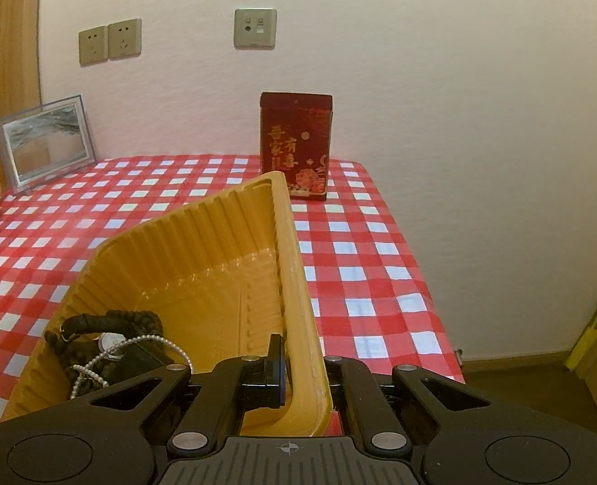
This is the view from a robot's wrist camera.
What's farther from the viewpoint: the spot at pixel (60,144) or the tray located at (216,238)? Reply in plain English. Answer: When the spot at pixel (60,144) and the tray located at (216,238) are compared by camera distance, the farther is the spot at pixel (60,144).
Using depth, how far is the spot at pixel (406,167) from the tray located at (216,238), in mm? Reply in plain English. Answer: The distance of the spot at pixel (406,167) from the tray located at (216,238) is about 578 mm.
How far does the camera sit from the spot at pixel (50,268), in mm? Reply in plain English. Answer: Looking through the camera, the spot at pixel (50,268) is about 345 mm away.
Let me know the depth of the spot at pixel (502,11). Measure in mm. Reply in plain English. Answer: Looking through the camera, the spot at pixel (502,11) is about 533 mm away.
